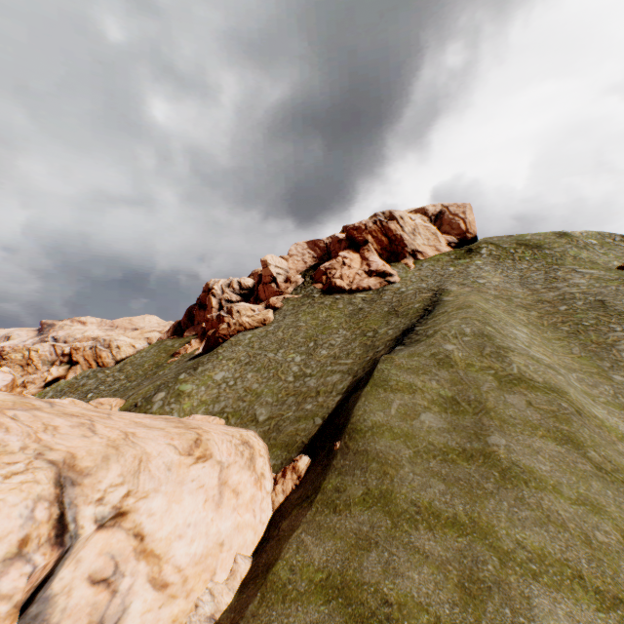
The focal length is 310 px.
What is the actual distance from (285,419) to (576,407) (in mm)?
18245

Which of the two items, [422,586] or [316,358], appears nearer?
[422,586]

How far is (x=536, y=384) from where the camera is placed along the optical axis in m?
16.3

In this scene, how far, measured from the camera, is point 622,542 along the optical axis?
9.17 m

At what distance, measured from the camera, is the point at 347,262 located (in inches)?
2173

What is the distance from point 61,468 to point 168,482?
10.8 feet

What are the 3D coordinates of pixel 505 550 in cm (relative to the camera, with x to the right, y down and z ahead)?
(545, 671, 878)

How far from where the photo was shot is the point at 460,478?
37.6 ft

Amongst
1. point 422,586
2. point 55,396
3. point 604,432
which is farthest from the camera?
point 55,396

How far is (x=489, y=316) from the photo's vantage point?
25156 millimetres

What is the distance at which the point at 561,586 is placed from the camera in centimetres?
800

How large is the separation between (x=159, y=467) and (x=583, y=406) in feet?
62.9

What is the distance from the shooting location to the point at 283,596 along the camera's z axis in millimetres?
8875

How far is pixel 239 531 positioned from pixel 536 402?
14727mm

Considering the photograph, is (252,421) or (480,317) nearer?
(480,317)

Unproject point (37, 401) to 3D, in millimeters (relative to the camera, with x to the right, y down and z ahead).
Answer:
(-11072, 3599, 12586)

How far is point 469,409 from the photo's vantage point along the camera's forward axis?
15.1m

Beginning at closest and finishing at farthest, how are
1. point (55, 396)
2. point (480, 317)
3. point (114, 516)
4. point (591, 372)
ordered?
1. point (114, 516)
2. point (591, 372)
3. point (480, 317)
4. point (55, 396)

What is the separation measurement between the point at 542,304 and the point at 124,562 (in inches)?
1529

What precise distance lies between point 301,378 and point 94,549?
23.1m

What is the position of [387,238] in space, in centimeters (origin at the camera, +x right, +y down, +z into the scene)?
(1378, -1343, 5691)

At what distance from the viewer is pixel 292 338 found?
39.9 metres

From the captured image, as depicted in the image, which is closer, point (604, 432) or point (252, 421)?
point (604, 432)
